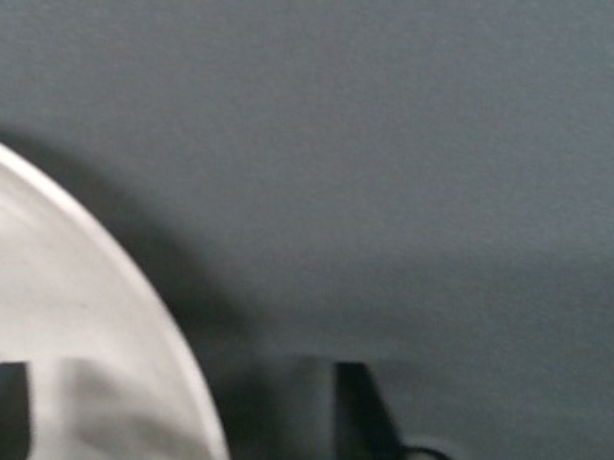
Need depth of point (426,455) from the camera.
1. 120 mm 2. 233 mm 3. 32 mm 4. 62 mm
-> 1.
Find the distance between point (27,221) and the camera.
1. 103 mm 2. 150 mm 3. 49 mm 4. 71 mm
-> 2.
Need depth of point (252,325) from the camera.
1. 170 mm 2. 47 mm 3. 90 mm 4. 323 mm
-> 1.
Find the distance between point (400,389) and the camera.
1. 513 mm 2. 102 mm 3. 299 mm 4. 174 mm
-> 4.
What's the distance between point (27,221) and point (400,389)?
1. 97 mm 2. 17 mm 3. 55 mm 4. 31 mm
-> 1.
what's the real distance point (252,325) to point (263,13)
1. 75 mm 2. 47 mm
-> 1.
